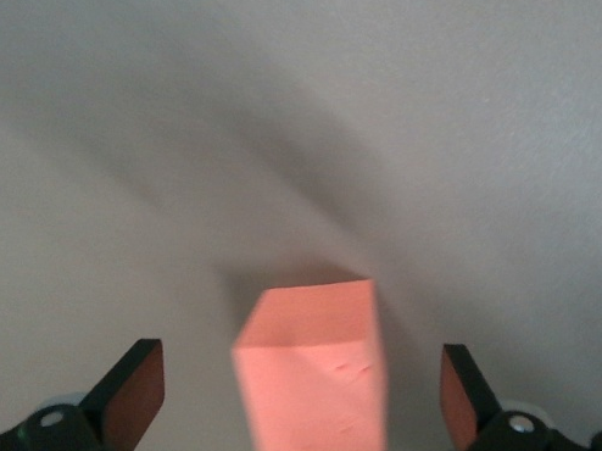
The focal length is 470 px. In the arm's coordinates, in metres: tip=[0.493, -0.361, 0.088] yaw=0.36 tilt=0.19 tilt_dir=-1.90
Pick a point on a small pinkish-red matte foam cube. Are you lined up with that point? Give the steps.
Small pinkish-red matte foam cube: at (308, 351)
Where the gripper would land: (335, 265)
Offset right in the picture ≈ -0.005 m
Offset up in the picture ≈ -0.015 m
Picture right, in the arm's axes = (cos(yaw), sin(yaw)) = (cos(0.36), sin(0.36)) = (0.936, 0.352)
Picture up, in the arm's axes = (-sin(yaw), cos(yaw)) = (-0.352, 0.936)
Move = offset right · picture right + offset up · picture up = -0.005 · (0.936, 0.352) + (-0.015) · (-0.352, 0.936) = (0.001, -0.016) m
New position = tip + move = (0.493, -0.361) + (0.001, -0.016) = (0.494, -0.377) m
Distance to move = √(0.001² + (-0.016)²) = 0.016 m
Lined up (within 0.02 m)? 0.016 < 0.02, so yes
